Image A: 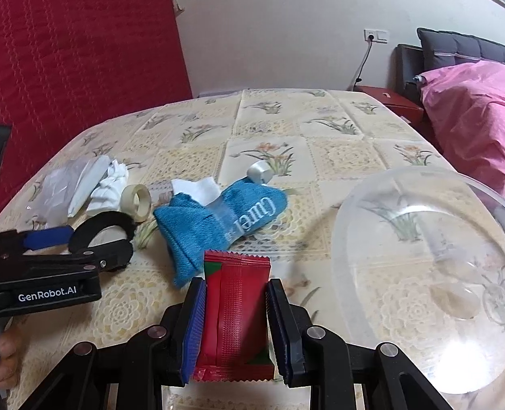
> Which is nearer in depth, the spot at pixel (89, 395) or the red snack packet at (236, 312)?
the spot at pixel (89, 395)
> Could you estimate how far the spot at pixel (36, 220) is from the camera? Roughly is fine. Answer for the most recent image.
253 mm
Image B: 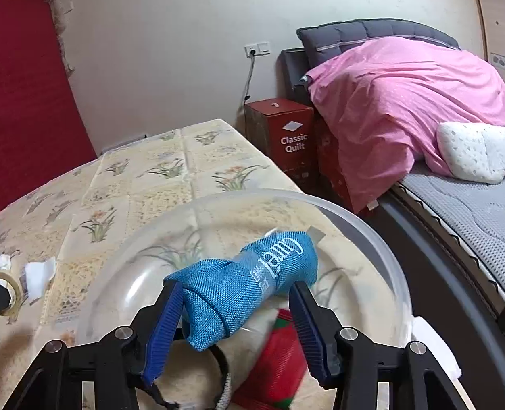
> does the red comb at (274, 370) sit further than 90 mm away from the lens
yep
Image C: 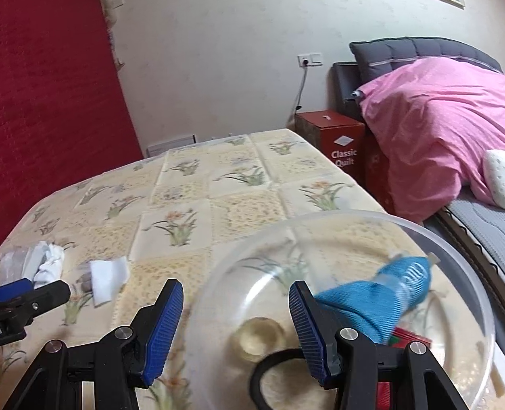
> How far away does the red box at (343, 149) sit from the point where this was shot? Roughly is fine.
1298 mm
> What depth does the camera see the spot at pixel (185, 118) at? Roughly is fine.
1719 mm
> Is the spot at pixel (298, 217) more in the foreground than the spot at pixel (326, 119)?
yep
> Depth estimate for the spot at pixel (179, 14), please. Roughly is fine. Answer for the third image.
1316 mm
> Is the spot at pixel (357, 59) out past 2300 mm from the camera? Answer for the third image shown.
nope
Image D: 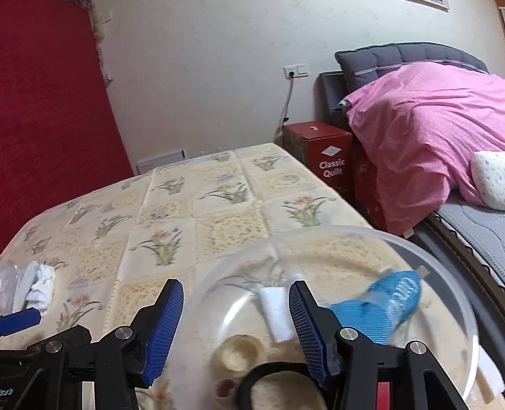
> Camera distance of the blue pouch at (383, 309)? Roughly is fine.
125 mm
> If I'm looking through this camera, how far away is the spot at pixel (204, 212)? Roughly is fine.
363 mm
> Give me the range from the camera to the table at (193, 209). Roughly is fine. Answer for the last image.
377 mm
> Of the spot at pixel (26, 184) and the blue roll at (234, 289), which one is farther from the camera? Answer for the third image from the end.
the spot at pixel (26, 184)
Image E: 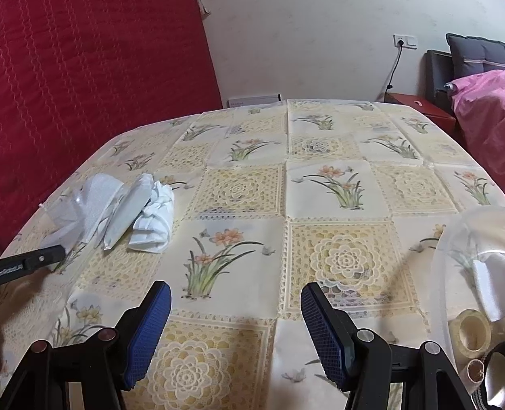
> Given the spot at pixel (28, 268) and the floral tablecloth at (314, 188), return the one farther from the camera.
the floral tablecloth at (314, 188)
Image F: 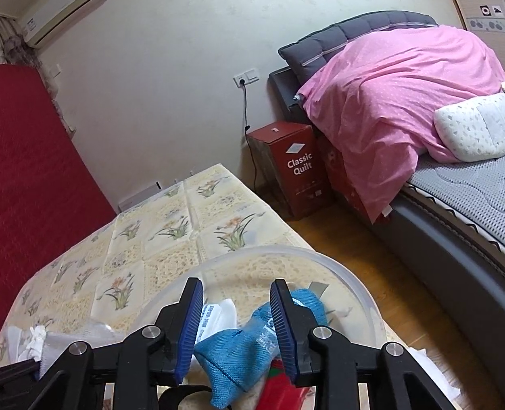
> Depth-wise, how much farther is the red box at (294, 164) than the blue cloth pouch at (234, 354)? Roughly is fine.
1247 mm
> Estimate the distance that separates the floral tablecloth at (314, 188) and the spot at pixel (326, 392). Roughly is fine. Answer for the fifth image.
196 mm
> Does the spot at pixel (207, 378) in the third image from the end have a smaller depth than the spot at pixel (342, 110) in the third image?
yep
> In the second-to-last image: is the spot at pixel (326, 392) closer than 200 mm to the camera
yep
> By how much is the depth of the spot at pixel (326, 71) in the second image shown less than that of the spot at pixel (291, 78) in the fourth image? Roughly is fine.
283 mm
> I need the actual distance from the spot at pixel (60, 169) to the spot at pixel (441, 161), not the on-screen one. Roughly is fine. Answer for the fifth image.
900 mm
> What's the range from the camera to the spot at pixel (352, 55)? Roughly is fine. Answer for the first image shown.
1384 mm
